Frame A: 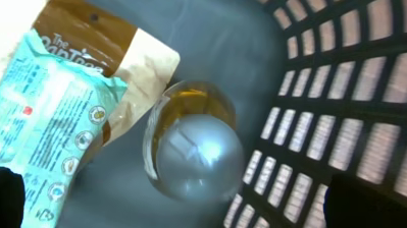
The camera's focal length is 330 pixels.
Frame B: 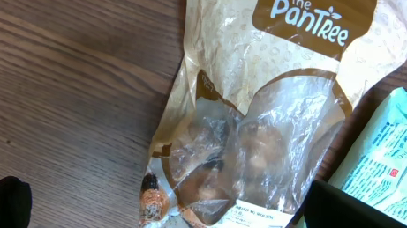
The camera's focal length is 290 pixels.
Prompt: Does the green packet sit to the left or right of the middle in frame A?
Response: Left.

